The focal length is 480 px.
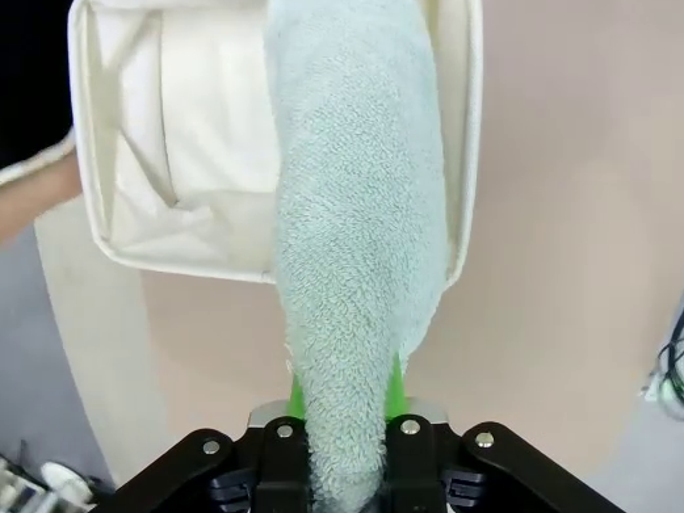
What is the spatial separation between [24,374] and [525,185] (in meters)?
2.523

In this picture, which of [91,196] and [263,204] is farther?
[263,204]

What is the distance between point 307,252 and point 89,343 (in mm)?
1965

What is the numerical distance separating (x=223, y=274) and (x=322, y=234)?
203 mm

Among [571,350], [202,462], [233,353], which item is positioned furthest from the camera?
[233,353]

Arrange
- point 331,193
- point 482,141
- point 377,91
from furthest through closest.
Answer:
point 482,141 → point 377,91 → point 331,193

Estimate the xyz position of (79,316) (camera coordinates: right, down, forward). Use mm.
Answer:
(-1064, 249, 1717)

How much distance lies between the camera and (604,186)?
38.9cm

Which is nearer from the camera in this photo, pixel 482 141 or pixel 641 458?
pixel 482 141

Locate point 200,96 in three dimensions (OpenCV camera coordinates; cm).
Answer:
(-12.7, -14.4, 39.8)

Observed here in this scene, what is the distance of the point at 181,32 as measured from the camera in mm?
373

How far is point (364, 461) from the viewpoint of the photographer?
0.119 metres

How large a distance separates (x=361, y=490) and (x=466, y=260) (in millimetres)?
347

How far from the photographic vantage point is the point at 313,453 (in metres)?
0.120

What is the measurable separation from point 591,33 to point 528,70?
6.9cm

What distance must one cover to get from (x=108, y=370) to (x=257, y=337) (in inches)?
64.65

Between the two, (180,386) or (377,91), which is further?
(180,386)

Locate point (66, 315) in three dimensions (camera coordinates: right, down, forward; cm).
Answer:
(-113.8, 24.9, 172.9)

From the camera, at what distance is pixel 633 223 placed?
0.399 metres

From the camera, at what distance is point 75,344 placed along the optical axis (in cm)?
179.3

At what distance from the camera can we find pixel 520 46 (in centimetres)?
35.0

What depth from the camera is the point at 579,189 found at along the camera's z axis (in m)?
0.394

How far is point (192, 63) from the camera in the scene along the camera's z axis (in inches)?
15.16
